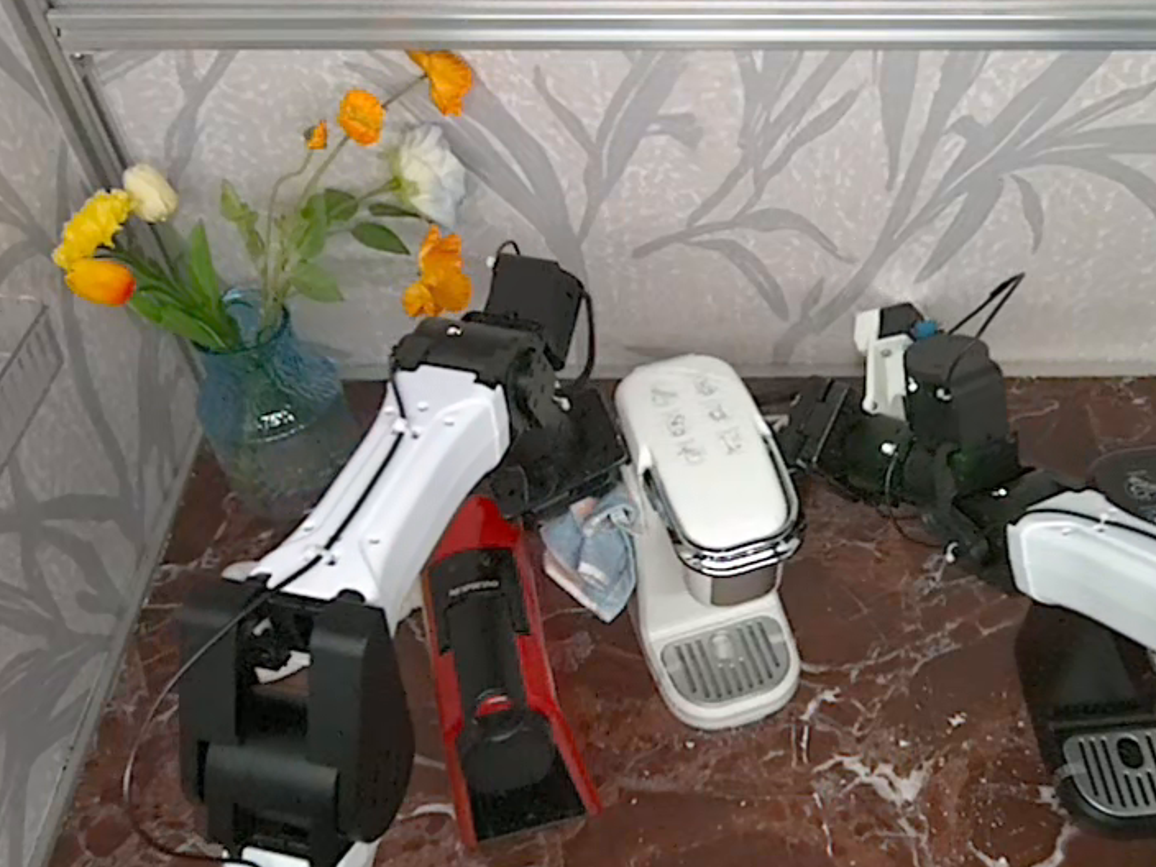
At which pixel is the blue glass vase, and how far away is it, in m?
(253, 394), 1.051 m
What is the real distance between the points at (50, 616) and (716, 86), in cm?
71.4
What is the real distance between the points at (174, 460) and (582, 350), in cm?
42.4
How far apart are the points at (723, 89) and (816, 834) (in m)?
0.620
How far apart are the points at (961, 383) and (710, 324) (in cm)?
51.2
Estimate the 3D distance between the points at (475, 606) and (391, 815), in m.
0.249
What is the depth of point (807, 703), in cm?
99.9
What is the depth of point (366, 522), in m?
0.594
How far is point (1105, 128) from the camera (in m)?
1.068
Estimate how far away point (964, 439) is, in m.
0.781
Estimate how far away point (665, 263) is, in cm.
117.9
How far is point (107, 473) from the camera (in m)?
1.102
